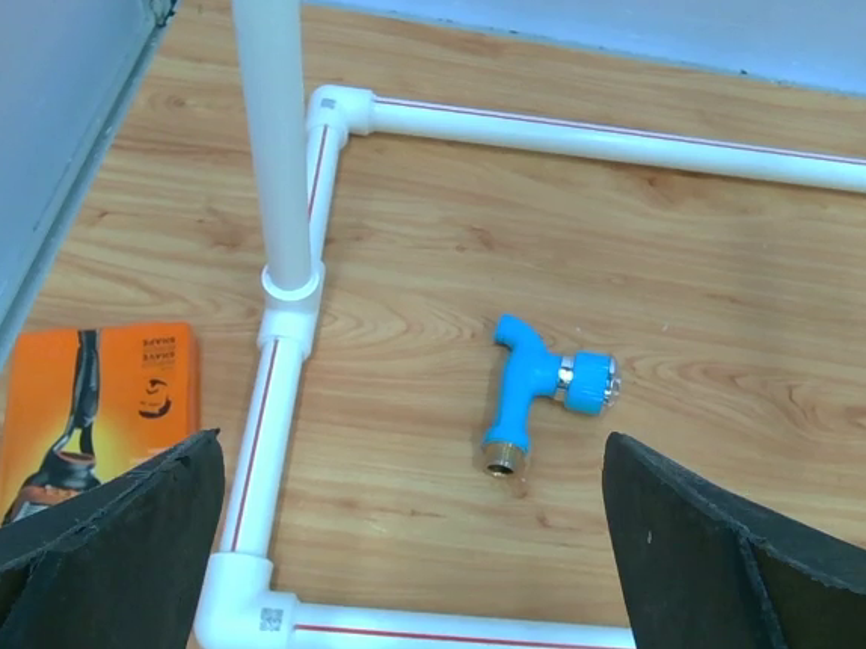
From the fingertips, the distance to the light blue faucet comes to 263 millimetres.
